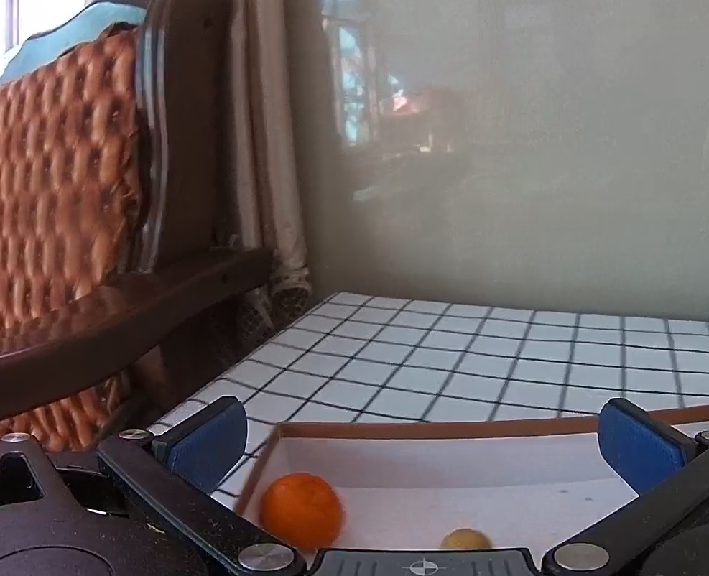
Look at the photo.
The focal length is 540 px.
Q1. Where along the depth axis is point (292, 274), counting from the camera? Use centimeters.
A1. 68.8 cm.

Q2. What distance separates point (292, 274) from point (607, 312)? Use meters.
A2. 0.388 m.

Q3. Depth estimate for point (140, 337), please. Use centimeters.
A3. 45.4 cm.

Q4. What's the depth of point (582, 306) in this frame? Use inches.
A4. 22.5 in.

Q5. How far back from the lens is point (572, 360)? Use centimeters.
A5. 44.0 cm.

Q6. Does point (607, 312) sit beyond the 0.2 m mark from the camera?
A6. Yes.

